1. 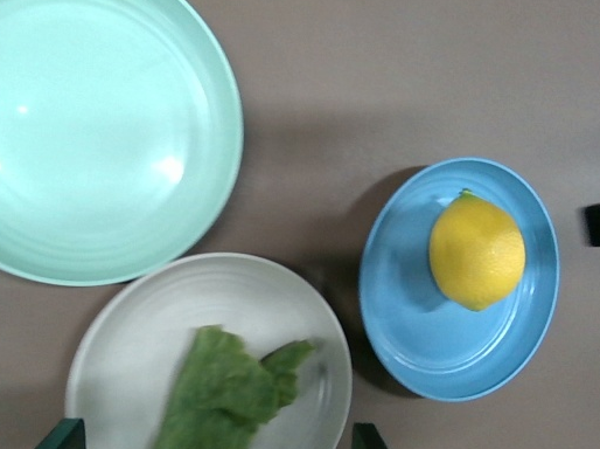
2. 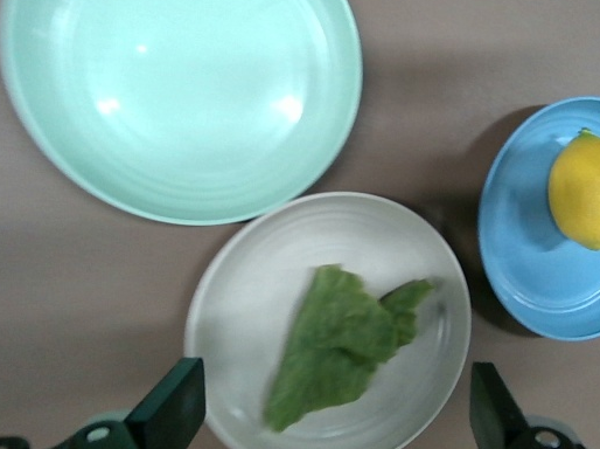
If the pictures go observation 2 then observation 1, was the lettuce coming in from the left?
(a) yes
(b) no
b
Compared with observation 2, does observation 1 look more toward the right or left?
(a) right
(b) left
a
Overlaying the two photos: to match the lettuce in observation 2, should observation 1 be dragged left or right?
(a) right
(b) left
a
